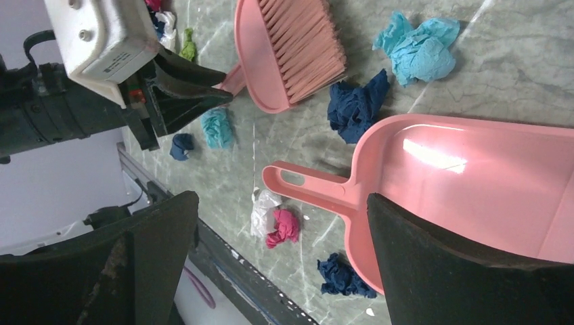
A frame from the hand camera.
After giving the photo a quarter turn to the right, is the gripper above or below the pink dustpan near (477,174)? Above
If only the left half of the picture were kept, would the pink dustpan be cropped out? Yes
